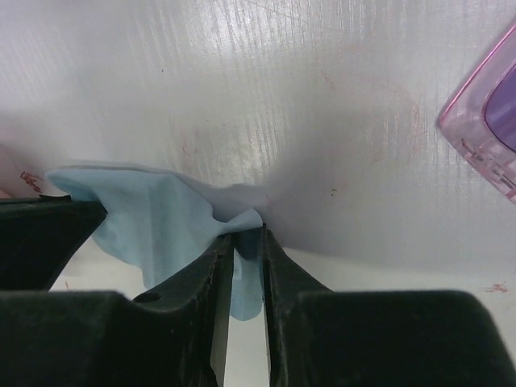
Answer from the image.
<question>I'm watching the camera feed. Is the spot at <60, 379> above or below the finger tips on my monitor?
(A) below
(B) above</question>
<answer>(A)</answer>
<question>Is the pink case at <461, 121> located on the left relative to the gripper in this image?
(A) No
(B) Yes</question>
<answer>(A)</answer>
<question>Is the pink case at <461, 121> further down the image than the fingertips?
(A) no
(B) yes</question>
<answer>(A)</answer>
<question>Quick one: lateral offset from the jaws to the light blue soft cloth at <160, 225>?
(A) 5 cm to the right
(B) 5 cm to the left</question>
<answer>(B)</answer>
